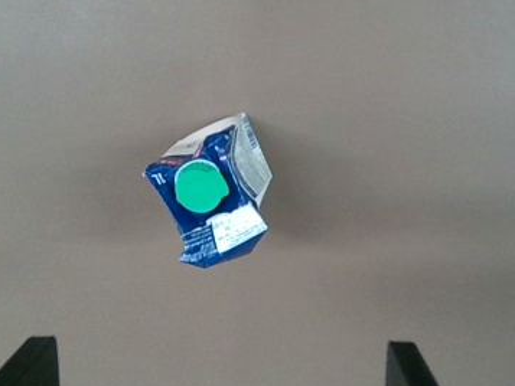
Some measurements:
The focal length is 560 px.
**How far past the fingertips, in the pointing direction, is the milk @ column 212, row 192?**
Roughly 22.5 centimetres

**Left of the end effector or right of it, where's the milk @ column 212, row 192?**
Left

